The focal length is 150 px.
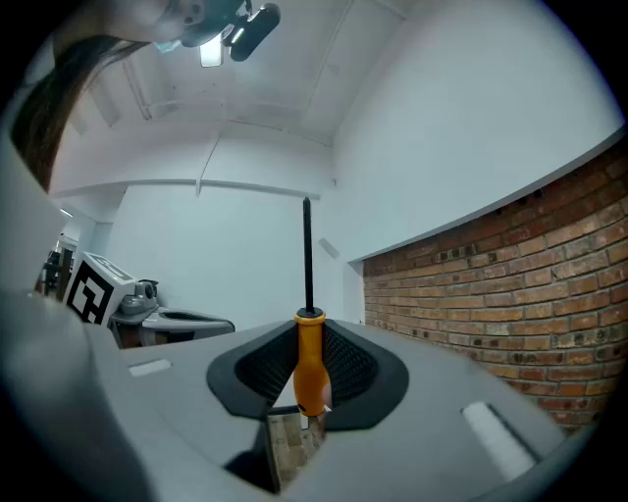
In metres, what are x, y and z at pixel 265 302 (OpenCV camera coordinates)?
(-0.387, 0.441, 1.125)

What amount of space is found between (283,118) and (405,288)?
246.1 cm

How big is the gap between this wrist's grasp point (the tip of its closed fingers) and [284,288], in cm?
116.1

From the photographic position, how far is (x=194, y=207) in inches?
44.47

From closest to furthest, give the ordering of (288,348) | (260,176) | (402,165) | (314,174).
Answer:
(288,348) → (402,165) → (260,176) → (314,174)

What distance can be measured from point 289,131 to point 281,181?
883 millimetres

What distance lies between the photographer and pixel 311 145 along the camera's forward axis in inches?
66.33

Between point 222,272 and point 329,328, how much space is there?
1.25 m

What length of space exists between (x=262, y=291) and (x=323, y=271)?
1.875 feet

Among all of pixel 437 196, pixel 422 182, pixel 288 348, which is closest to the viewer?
pixel 288 348

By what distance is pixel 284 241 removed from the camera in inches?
51.91

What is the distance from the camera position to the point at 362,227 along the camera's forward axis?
109.3 centimetres

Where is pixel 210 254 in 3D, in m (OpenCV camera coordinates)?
(-0.855, 0.052, 1.083)

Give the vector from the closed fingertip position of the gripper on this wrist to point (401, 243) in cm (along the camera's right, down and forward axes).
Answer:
(50.5, -7.9, 65.0)

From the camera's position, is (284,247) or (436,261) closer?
(436,261)

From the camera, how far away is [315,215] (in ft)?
4.91

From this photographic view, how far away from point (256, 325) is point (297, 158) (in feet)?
5.76

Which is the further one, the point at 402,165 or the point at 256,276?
the point at 256,276

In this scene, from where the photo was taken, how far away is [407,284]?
2.686 feet

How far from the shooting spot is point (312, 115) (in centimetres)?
147.5

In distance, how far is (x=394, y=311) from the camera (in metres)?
0.89

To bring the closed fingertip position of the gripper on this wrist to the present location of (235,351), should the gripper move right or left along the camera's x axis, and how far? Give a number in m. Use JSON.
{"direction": "left", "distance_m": 0.031}

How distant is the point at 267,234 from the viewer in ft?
4.22

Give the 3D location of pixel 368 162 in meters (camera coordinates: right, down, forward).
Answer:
(0.439, -0.684, 1.035)

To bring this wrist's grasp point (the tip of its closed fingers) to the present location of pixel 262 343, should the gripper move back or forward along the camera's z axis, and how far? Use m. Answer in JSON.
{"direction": "back", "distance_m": 0.035}

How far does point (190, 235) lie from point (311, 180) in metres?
1.30

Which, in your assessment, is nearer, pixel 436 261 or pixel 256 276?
pixel 436 261
